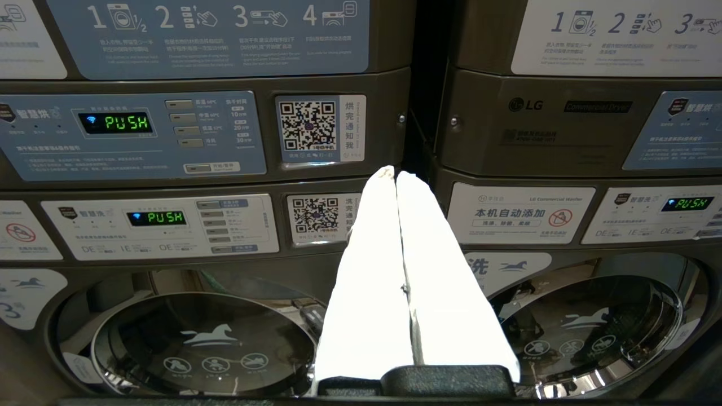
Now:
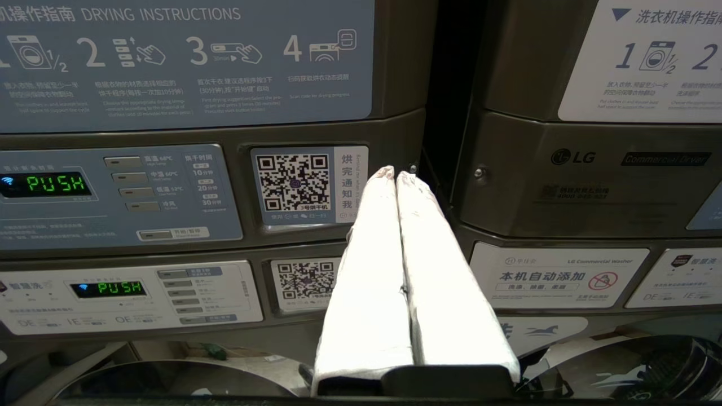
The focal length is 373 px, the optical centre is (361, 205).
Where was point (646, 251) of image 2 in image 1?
[593, 190]
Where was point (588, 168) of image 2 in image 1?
[538, 114]
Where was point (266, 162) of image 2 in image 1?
[287, 108]
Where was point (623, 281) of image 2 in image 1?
[577, 218]
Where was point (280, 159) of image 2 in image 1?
[297, 105]
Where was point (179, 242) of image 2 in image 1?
[215, 175]
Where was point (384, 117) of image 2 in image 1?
[378, 71]
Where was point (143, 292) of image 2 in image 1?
[184, 221]
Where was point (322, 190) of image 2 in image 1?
[330, 133]
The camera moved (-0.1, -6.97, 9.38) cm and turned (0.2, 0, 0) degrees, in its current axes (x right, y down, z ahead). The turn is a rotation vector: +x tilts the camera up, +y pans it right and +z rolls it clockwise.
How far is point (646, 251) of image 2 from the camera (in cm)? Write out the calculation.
Match in image 1: (593, 190)
Lens distortion: small
Without the rotation = (593, 190) rotated by (-0.2, 0, 0) degrees = (593, 191)
Parallax in y = 191 - 251 = -60 px
Pixels from centre = 191 - 205 = -14 px
Depth = (focal length * move down - pixels from centre * move ahead) / parallax = (373 * (-6.97) - (-14) * 9.38) / (-60) = (-2599.81 - (-131.32)) / (-60) = -2468.49 / (-60) = 41.1 cm
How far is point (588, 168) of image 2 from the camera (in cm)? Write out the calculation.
Match in image 1: (538, 114)
Lens distortion: small
Without the rotation = (538, 114) rotated by (-0.2, 0, 0) degrees = (538, 115)
Parallax in y = 115 - 168 = -53 px
Pixels from centre = 115 - 205 = -90 px
Depth = (focal length * move down - pixels from centre * move ahead) / parallax = (373 * (-6.97) - (-90) * 9.38) / (-53) = (-2599.81 - (-844.2)) / (-53) = -1755.61 / (-53) = 33.1 cm
